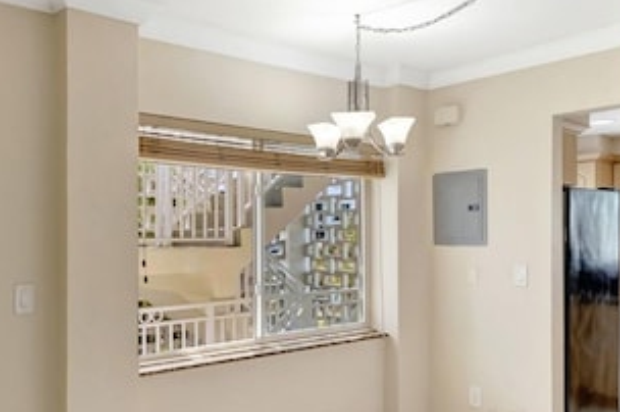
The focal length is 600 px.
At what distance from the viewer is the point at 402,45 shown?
3.52m

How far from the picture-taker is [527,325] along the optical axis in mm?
3621

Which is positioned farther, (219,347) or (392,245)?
(392,245)

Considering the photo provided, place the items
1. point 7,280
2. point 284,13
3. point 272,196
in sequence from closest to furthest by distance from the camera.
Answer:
point 7,280
point 284,13
point 272,196

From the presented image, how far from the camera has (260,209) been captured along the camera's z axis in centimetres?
349

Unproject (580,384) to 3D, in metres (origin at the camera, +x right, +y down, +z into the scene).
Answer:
(1.64, 1.10, 3.75)

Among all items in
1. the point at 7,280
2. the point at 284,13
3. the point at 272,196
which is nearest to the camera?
the point at 7,280

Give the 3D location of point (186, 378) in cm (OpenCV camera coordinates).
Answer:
(-63, 88, 294)

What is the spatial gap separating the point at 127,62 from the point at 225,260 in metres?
1.22

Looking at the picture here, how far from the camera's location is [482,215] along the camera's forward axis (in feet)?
12.6

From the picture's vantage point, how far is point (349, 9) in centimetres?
293

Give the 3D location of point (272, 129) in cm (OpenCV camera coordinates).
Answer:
(-22, -42, 344)

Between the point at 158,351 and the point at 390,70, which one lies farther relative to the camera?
the point at 390,70

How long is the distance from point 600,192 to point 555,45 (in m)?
1.10

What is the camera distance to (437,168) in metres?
4.08

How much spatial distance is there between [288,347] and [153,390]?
0.87 metres

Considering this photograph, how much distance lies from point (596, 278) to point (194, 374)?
2637mm

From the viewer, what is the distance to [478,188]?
386 centimetres

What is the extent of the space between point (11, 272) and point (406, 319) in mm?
2473

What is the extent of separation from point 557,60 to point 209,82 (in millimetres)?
1932

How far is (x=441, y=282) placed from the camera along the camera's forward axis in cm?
404

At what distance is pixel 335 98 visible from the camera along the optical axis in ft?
12.5

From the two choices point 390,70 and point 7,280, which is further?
point 390,70
